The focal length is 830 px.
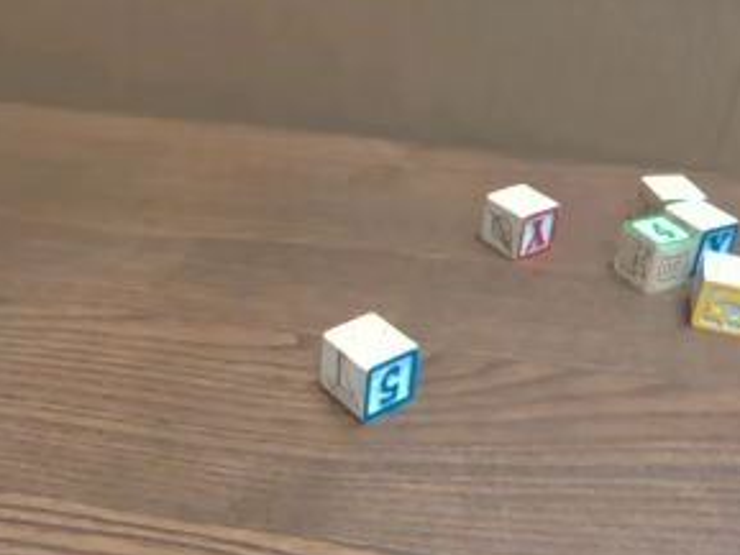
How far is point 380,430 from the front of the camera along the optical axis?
354 millimetres

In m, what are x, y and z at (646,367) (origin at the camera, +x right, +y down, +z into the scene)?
(0.132, 0.043, 0.402)

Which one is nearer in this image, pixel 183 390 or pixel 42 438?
pixel 42 438

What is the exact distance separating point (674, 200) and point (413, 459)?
250mm

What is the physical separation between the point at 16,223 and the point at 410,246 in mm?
233

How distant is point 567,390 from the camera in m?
0.383

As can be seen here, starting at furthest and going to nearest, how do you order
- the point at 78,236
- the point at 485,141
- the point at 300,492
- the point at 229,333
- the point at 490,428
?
1. the point at 485,141
2. the point at 78,236
3. the point at 229,333
4. the point at 490,428
5. the point at 300,492

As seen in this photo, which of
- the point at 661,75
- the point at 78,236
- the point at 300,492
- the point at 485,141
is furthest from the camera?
the point at 485,141

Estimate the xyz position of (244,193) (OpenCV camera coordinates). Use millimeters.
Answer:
(-82, -55, 537)

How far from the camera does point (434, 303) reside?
1.442 ft

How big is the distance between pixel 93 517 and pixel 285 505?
70mm

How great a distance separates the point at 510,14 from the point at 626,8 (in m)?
0.078

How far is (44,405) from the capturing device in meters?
0.355

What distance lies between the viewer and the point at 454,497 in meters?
0.324

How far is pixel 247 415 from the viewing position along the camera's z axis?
1.172ft

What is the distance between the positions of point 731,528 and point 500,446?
9.1cm

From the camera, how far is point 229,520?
1.010 ft

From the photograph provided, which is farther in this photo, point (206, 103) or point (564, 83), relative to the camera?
point (206, 103)

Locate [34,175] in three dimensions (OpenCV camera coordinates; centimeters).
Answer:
(-22.2, -6.8, 54.3)

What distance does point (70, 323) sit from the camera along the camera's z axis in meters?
0.406

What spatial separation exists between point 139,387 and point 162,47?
1.197 feet

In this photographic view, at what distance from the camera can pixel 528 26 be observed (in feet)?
1.920

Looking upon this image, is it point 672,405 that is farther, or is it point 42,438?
point 672,405
